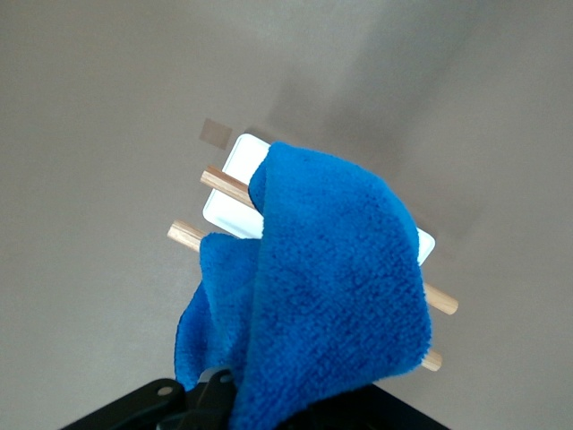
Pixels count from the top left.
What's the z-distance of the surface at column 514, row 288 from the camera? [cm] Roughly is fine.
around 40 cm
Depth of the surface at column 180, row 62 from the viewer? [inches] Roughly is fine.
around 14 in
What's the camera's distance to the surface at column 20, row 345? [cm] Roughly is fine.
around 46 cm
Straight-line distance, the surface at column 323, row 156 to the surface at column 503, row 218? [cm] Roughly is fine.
around 31 cm
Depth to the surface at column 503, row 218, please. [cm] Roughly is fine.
around 37 cm
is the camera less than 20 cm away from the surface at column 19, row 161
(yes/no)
no
